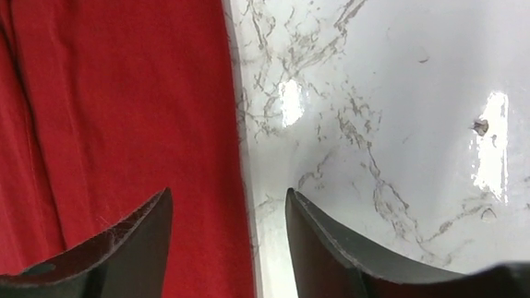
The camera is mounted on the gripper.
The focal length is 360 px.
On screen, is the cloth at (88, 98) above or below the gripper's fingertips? above
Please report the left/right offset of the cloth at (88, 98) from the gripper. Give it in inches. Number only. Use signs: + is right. -2.9
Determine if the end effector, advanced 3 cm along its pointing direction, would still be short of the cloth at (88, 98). yep
